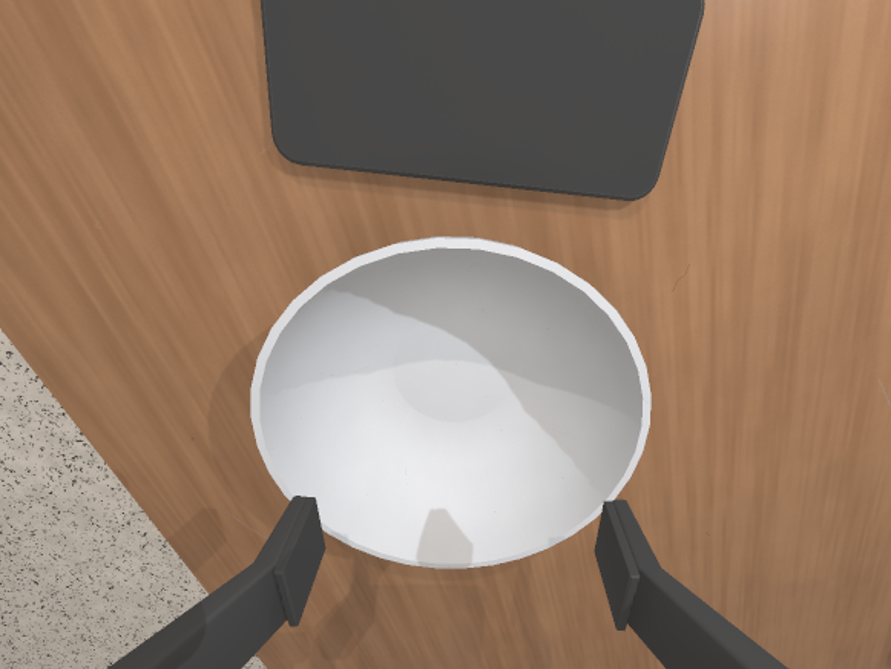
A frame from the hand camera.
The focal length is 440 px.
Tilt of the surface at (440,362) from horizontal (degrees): 0°
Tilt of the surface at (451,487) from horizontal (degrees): 49°
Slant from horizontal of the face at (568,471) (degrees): 63°
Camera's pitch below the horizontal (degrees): 65°
